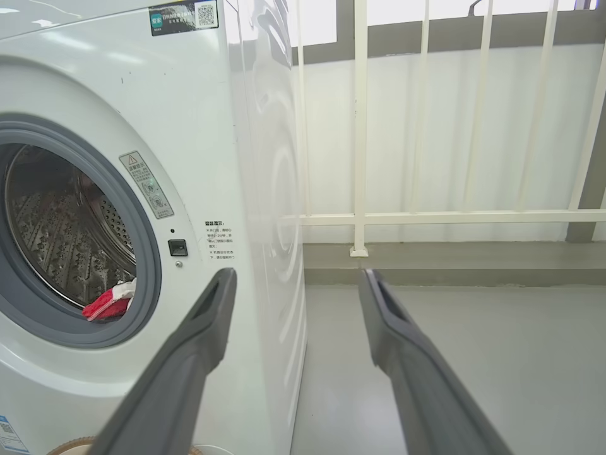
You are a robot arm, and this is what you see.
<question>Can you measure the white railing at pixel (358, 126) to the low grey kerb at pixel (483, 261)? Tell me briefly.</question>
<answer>27.0 inches or so.</answer>
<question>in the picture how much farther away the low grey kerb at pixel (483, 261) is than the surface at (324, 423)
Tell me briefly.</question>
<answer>21.9 inches behind.</answer>
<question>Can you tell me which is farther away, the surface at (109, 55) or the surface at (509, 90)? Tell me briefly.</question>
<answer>The surface at (509, 90).</answer>
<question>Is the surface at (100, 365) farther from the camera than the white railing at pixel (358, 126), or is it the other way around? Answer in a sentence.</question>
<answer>I'd go with the white railing at pixel (358, 126).</answer>
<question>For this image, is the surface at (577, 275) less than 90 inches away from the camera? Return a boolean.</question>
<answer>True</answer>
